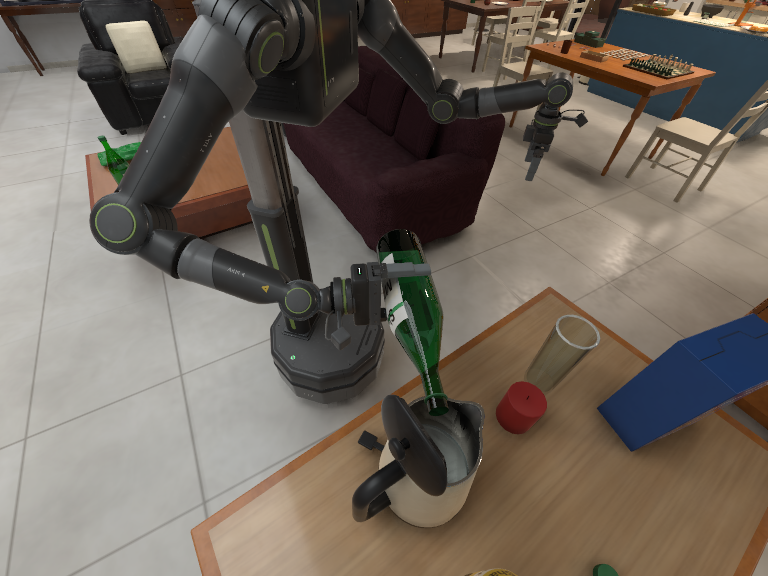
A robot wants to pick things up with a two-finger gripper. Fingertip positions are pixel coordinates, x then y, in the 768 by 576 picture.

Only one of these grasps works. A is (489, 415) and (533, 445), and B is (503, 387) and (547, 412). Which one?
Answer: B

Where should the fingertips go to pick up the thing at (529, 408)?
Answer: [[501, 388], [544, 422]]

